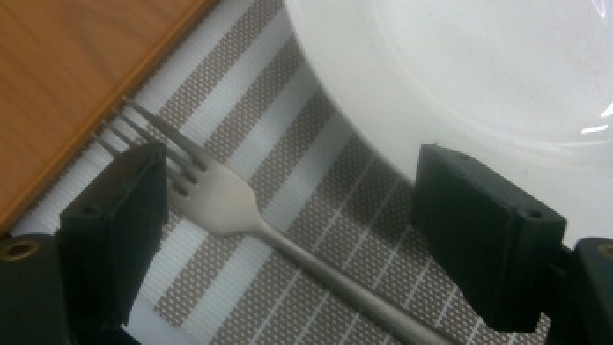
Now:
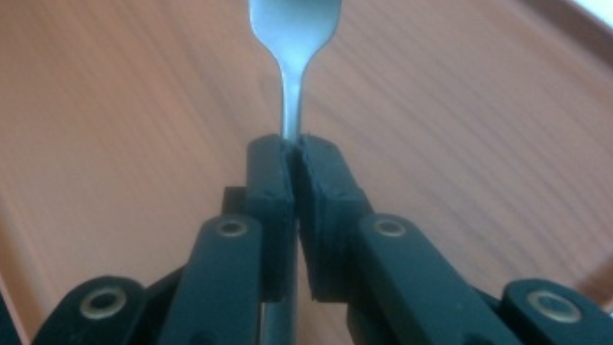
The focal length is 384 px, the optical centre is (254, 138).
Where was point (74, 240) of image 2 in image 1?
out of view
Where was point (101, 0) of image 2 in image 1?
out of view
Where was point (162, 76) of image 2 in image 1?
out of view
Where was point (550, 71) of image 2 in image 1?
out of view
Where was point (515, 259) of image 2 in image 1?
out of view
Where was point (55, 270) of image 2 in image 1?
out of view
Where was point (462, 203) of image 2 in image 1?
out of view
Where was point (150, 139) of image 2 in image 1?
out of view
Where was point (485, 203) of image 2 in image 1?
out of view
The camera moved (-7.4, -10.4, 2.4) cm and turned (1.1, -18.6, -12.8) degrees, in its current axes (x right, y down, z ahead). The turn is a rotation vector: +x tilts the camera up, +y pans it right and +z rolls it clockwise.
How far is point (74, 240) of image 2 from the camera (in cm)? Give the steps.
Match in image 1: out of view, so can't triangulate
Depth ≈ 17.9 cm
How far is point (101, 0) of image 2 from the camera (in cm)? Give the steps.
Match in image 1: out of view, so can't triangulate
Depth ≈ 21.6 cm
